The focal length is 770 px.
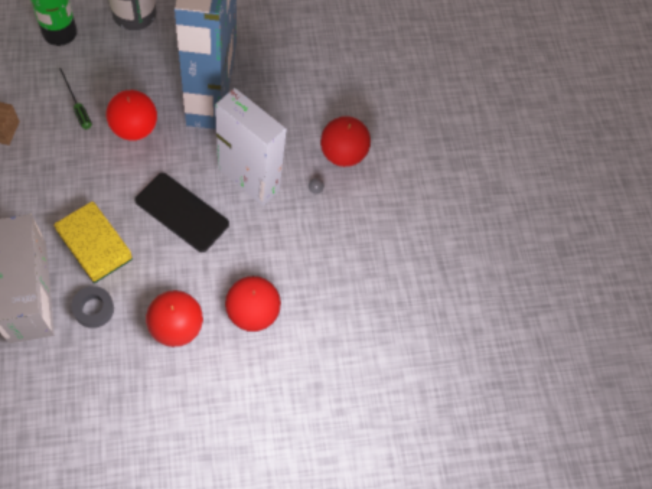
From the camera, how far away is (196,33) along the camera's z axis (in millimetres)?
1053

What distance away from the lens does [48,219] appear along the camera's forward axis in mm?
1159

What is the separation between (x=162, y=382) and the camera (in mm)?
1072

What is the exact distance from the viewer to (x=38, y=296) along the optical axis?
1.008 metres

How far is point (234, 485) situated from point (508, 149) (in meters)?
0.704

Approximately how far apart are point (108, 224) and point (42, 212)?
11.7 cm

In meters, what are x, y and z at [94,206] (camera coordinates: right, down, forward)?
(-0.351, -0.057, 1.145)

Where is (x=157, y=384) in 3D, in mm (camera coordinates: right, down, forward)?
(-237, 198, 1070)

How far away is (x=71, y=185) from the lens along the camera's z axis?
1.189 metres

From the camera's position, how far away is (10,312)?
39.13 inches

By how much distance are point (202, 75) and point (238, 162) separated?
138mm

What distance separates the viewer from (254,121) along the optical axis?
1064 millimetres

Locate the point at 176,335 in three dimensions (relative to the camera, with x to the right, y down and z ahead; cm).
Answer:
(-20.5, 12.5, 104.2)

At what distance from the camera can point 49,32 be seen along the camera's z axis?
4.165 feet

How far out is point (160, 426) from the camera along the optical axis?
3.432ft
